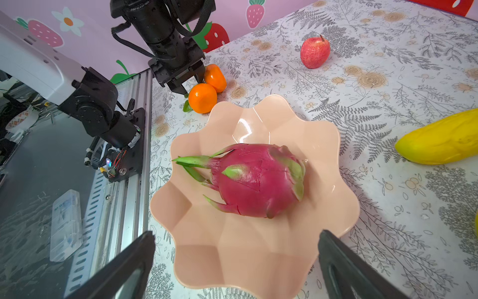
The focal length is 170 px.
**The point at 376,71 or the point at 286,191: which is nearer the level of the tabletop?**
It's the point at 376,71.

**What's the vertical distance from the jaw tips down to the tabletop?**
The tips are 15.0 cm up.

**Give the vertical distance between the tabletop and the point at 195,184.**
It's 3.0 cm up.

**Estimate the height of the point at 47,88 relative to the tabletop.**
Its height is 17.0 cm.

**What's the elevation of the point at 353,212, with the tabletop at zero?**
Its height is 6.7 cm.

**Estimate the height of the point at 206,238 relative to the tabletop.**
Its height is 2.9 cm.

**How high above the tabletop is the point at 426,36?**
Its height is 0.0 cm.

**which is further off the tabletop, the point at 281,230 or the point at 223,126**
It's the point at 223,126.

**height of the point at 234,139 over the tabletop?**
It's 2.0 cm up.

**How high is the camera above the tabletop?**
It's 25.2 cm up.

